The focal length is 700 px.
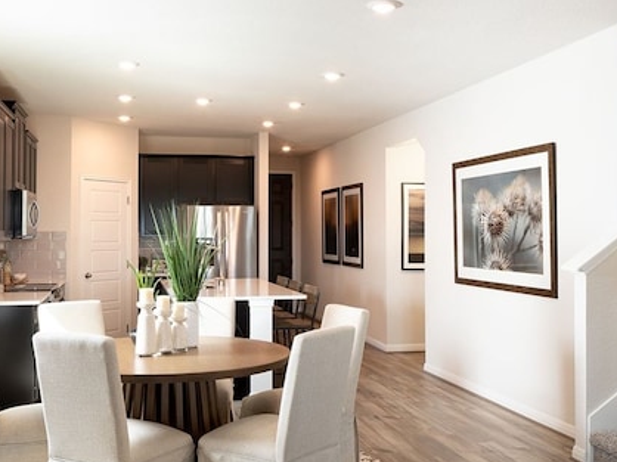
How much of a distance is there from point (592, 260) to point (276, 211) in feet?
25.2

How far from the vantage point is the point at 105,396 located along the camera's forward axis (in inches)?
104

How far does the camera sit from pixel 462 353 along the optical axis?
6.13m

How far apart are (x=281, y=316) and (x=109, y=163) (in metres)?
2.93

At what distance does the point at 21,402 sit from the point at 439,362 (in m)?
3.71

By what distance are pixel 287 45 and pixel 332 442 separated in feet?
8.70

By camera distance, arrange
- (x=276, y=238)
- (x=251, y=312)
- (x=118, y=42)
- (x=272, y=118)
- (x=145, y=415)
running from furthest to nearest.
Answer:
1. (x=276, y=238)
2. (x=272, y=118)
3. (x=251, y=312)
4. (x=118, y=42)
5. (x=145, y=415)

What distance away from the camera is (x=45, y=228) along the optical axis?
7.44 m

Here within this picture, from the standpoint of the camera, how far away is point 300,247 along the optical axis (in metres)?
11.4

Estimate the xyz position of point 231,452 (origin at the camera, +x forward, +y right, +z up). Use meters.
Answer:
(2.95, -0.33, -0.95)

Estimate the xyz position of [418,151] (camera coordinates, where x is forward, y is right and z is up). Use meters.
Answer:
(8.09, 1.23, 0.89)

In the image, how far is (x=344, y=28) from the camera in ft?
14.1

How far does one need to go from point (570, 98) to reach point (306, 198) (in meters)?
6.63

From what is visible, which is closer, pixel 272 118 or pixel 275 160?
pixel 272 118

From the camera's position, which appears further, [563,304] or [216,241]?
[216,241]

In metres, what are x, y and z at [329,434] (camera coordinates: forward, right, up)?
(3.04, 0.09, -0.89)

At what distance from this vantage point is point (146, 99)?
6522 millimetres

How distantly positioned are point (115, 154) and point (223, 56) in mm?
3583

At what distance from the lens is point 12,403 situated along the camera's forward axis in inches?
198

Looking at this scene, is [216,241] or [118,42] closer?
[118,42]

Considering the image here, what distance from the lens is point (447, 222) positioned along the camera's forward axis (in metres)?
6.41

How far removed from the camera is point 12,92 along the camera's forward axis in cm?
618

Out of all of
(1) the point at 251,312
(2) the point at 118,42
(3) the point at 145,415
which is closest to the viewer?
(3) the point at 145,415
